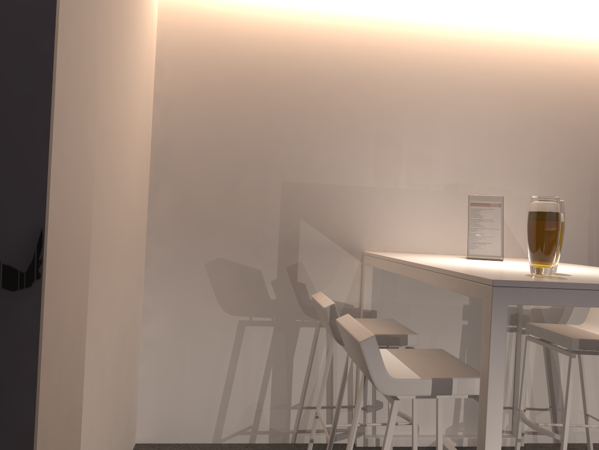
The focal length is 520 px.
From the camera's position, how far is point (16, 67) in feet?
4.28

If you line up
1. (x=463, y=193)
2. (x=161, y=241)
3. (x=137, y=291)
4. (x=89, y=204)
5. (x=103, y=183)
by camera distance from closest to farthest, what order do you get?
1. (x=89, y=204)
2. (x=103, y=183)
3. (x=137, y=291)
4. (x=161, y=241)
5. (x=463, y=193)

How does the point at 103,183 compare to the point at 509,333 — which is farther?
the point at 509,333

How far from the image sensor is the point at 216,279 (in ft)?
9.34

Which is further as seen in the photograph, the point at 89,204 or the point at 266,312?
the point at 266,312

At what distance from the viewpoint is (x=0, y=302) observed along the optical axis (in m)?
1.30

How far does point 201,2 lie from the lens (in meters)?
2.84

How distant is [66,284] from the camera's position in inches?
59.2

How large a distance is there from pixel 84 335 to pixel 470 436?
7.51 feet

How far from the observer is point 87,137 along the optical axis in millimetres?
1639

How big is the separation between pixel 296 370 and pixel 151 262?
1001 millimetres

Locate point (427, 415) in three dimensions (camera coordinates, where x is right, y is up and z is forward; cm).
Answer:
(74, -110, 300)

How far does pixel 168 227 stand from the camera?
282 cm

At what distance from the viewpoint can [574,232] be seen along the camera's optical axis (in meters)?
3.10

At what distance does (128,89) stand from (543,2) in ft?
8.07

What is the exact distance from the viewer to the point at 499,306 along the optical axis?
146 cm

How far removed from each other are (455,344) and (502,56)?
1704 millimetres

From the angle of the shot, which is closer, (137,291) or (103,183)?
(103,183)

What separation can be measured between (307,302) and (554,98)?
190cm

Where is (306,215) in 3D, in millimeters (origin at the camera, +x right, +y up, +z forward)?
(41, 54, 2909)

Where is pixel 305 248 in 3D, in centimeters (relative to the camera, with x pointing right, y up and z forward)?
(3, -13, 291)

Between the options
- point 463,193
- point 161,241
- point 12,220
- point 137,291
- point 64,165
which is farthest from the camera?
point 463,193

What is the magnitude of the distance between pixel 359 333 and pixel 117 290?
1067mm
